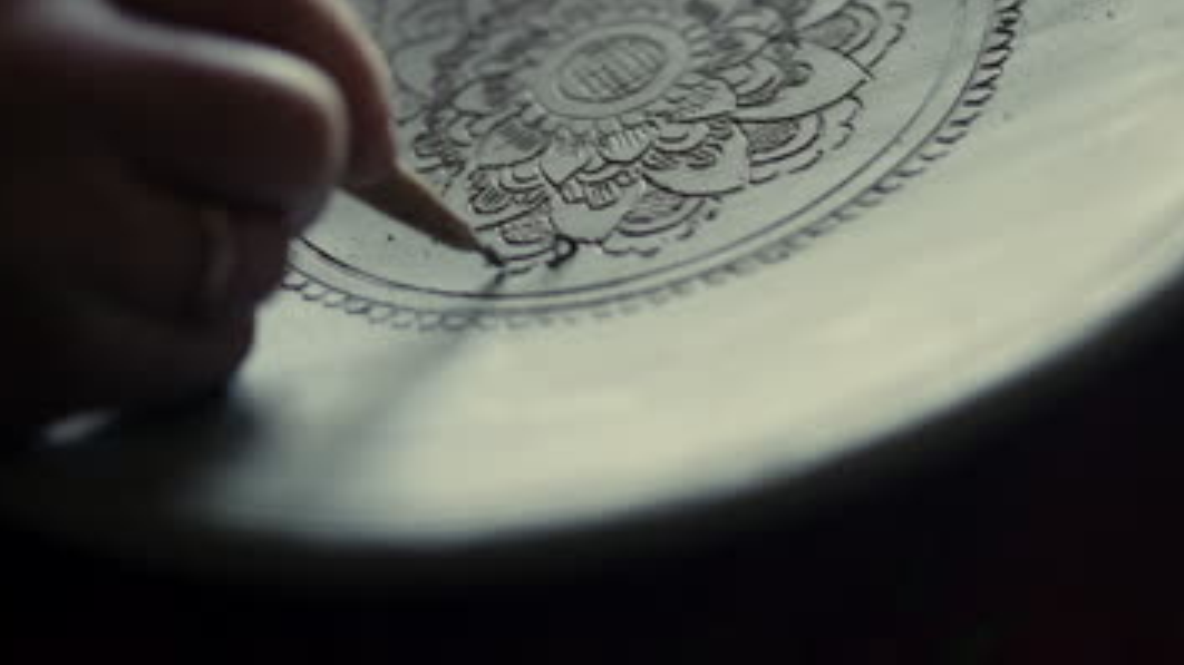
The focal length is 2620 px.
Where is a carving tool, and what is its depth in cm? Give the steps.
Position in the image: (419, 208)
Endpoints: (349, 188), (496, 262)
Size in pixels = sqrt((496 - 349)**2 + (262 - 188)**2) = 165 px
Physical size ~ 2.6 cm
Distance = focal length * physical size / size in pixels = 2620 * 2.6 / 165 = 41.3 cm
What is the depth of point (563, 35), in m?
0.484
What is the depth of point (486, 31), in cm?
49.2
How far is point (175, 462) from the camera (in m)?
0.368
